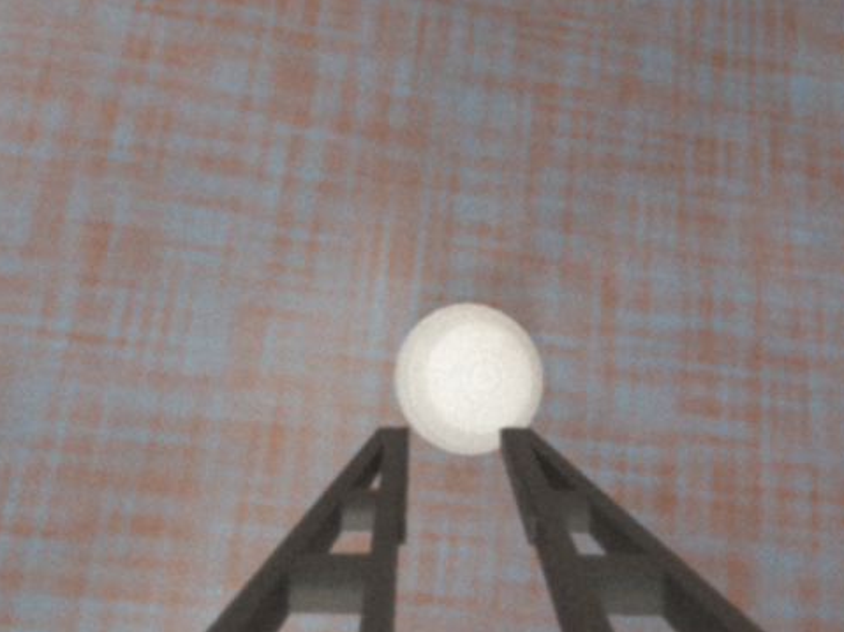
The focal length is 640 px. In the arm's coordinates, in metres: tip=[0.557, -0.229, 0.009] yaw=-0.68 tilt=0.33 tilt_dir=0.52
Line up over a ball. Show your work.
Ball: pixel (467, 377)
Going straight down, the gripper lands at: (424, 422)
Offset right in the picture: about 0.010 m
Offset up in the picture: about 0.012 m
Picture right, in the arm's axes = (cos(yaw), sin(yaw)) = (cos(-0.68), sin(-0.68)) = (0.778, -0.629)
Picture up, in the arm's axes = (-sin(yaw), cos(yaw)) = (0.629, 0.778)
Move = offset right * picture right + offset up * picture up = 0.010 * (0.778, -0.629) + 0.012 * (0.629, 0.778) = (0.015, 0.003) m
Target = tip + move = (0.557, -0.229) + (0.015, 0.003) = (0.572, -0.226) m
Length of the move = sqrt(0.015^2 + 0.003^2) = 0.015 m
Already lined up (within 0.02 m)? 0.015 < 0.02, so yes
